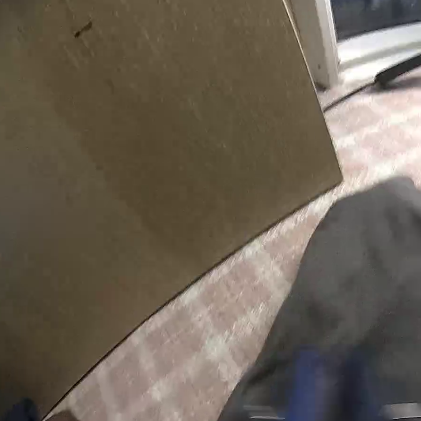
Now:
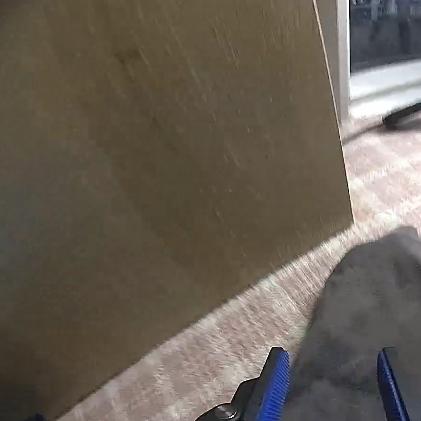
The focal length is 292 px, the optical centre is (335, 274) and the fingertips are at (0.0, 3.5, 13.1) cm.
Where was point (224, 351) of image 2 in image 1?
[204, 325]
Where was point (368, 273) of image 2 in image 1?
[357, 228]
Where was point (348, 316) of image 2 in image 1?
[335, 278]
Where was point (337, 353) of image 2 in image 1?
[322, 321]
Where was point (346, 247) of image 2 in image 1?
[332, 203]
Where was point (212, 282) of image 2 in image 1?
[192, 254]
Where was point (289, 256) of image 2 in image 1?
[273, 219]
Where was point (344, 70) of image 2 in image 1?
[327, 34]
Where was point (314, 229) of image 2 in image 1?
[299, 190]
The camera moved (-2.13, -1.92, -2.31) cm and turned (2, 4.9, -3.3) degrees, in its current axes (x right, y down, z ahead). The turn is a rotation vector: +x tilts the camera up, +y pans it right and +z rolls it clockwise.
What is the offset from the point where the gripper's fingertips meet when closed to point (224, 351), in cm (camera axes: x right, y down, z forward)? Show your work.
Match in image 1: (204, 325)
Lens distortion: significant, but it mostly cancels in the depth
With the camera's turn undone = (204, 325) rotated by (-2, -4.9, 3.3) degrees = (169, 329)
Shift in x = 169 - 224 = -55 px
Pixels from centre = 169 - 335 = -166 px
Depth = (focal length * move right - pixels from centre * move ahead) / shift = (292 * (-2.13) - (-166) * (-2.31)) / (-55) = (-621.96 - 383.46) / (-55) = -1005.42 / (-55) = 18.3 cm
Right of the camera: about -7.4 cm
Down from the camera: about 5.2 cm
From the fingertips = (right, down, depth) - fingertips = (-7.4, 5.2, 18.3) - (0.0, 3.5, 13.1) = (-7.4, 1.7, 5.2) cm
Between the fingers? no
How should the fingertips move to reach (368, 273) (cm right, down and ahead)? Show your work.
Match in image 1: (357, 228)
Lens distortion: small
With the camera's turn undone = (357, 228) rotated by (-2, -4.9, 3.3) degrees = (334, 239)
Shift in x = 334 - 368 = -34 px
Pixels from centre = 334 - 335 = -1 px
Depth = (focal length * move right - pixels from centre * move ahead) / shift = (292 * (-2.13) - (-1) * (-2.31)) / (-34) = (-621.96 - 2.31) / (-34) = -624.27 / (-34) = 18.4 cm
Right of the camera = (x - centre x) * depth / focal length = (368 - 335) * 18.4 / 292 = 2.1 cm
Down from the camera = (y - centre y) * depth / focal length = (273 - 274) * 18.4 / 292 = -0.1 cm
From the fingertips = (right, down, depth) - fingertips = (2.1, -0.1, 18.4) - (0.0, 3.5, 13.1) = (2.1, -3.6, 5.3) cm
Between the fingers? no
